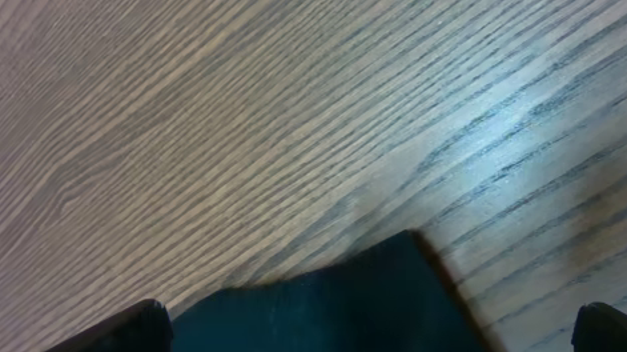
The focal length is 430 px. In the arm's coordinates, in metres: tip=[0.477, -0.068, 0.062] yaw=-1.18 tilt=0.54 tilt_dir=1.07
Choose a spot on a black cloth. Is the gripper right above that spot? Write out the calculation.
Black cloth: pixel (344, 336)
Spot straight below the gripper: (438, 259)
Gap right in the image: about -0.037 m
Gap up in the image: about -0.034 m
Image right, in the arm's axes = (cos(yaw), sin(yaw)) = (cos(-1.18), sin(-1.18)) = (0.381, -0.925)
Image up, in the arm's axes = (-sin(yaw), cos(yaw)) = (0.925, 0.381)
Move = gap right * image right + gap up * image up = -0.037 * (0.381, -0.925) + (-0.034) * (0.925, 0.381) = (-0.046, 0.021) m
Target = tip + move = (0.477, -0.068) + (-0.046, 0.021) = (0.431, -0.047) m
Length of the move = sqrt((-0.046)^2 + 0.021^2) = 0.051 m
Lined up (within 0.02 m)? 0.051 >= 0.02, so no
